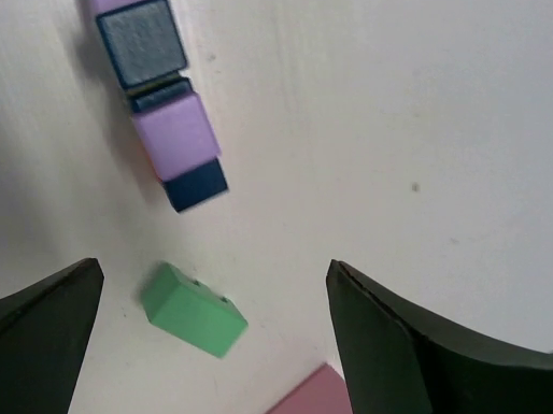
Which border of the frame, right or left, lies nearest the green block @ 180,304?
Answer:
Left
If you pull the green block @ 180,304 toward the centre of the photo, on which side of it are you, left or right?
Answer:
Right
